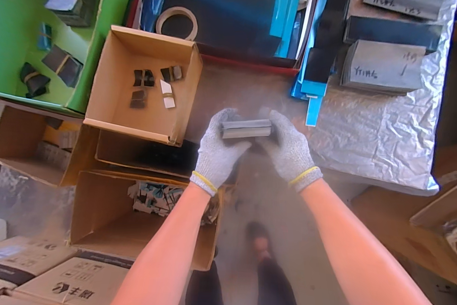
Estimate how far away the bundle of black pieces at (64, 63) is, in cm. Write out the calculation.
Edges: (46, 54), (78, 79)
Real size ≈ 9.1 cm
Apparent size = √((78 - 46)² + (79 - 54)²) = 41 px
Focal length ≈ 210 px
Distance = focal length × real size / apparent size = 210 × 9.1 / 41 = 46.6 cm
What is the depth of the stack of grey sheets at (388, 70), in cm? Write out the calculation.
Edges: (343, 63), (420, 72)
Real size ≈ 15.4 cm
Apparent size = √((420 - 343)² + (72 - 63)²) = 78 px
Distance = focal length × real size / apparent size = 210 × 15.4 / 78 = 41.5 cm
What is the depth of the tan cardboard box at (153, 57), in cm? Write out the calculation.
Edges: (156, 33), (130, 136)
Real size ≈ 22.0 cm
Apparent size = √((156 - 130)² + (136 - 33)²) = 106 px
Distance = focal length × real size / apparent size = 210 × 22.0 / 106 = 43.6 cm
